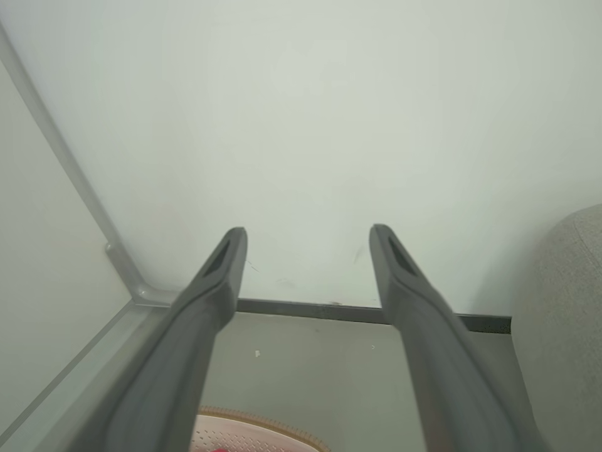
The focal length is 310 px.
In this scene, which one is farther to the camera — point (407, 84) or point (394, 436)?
point (394, 436)

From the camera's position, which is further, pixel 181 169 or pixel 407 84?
pixel 181 169

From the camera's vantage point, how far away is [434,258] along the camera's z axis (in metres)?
0.55

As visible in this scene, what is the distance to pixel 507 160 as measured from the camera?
16.71 inches

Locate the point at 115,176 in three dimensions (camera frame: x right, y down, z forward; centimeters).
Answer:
(-40.0, -10.7, 65.0)

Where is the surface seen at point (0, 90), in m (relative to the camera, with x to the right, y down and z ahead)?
(-0.551, -0.248, 0.523)

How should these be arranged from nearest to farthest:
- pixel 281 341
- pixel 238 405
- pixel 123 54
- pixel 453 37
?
pixel 453 37
pixel 123 54
pixel 238 405
pixel 281 341

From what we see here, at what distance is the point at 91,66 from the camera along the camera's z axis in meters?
0.52

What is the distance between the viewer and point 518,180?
17.19 inches

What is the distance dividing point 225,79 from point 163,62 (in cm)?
11.0

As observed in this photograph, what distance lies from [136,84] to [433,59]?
468 mm

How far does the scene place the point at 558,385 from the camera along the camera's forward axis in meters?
0.32

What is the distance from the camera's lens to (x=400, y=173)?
48.0 cm

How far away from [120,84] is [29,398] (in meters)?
0.63

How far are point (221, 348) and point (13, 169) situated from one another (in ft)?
1.81

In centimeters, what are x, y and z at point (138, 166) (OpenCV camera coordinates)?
(-33.1, -12.2, 61.7)

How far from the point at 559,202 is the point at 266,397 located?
58.4 centimetres

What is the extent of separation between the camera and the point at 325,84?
0.43 meters

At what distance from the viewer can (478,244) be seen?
1.684 feet

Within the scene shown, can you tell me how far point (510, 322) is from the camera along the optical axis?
588 mm

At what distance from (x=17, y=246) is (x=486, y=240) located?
84.0cm

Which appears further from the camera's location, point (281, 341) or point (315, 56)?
point (281, 341)

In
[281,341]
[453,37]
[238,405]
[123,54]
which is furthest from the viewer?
[281,341]
